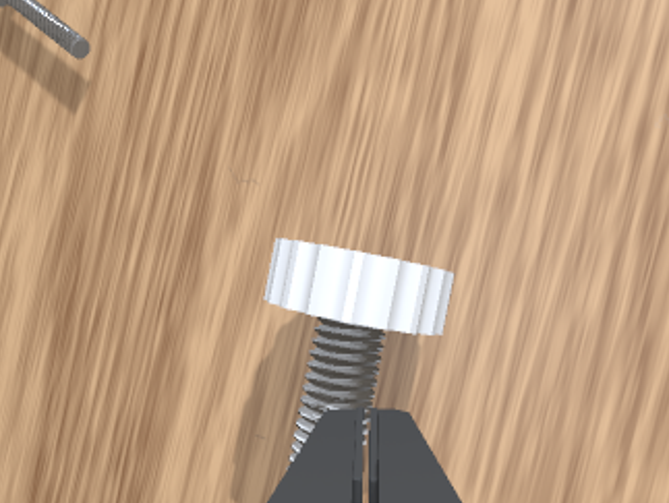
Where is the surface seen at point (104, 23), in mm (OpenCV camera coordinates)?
(-66, -66, 168)

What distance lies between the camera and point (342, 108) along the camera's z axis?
0.465 feet

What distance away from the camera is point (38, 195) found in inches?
6.71

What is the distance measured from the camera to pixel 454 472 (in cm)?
12.4

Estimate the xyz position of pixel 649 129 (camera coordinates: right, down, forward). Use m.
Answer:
(0.070, -0.027, 0.118)

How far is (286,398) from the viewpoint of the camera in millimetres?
139

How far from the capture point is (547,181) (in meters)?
0.124

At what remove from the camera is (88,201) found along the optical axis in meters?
0.164

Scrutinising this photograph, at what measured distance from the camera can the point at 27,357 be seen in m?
0.166

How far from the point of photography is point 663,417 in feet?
0.366
